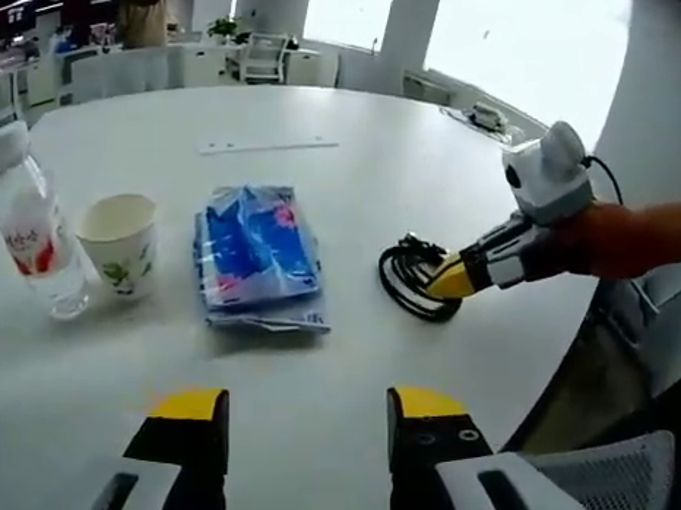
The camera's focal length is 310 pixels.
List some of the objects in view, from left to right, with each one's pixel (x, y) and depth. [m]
white office chair: [88, 85], 0.735 m
white paper cup: [117, 233], 0.243 m
white office chair: [129, 72], 0.805 m
green potted plant: [222, 29], 2.752 m
blue tissue pack: [256, 260], 0.260 m
white office chair: [262, 59], 2.866 m

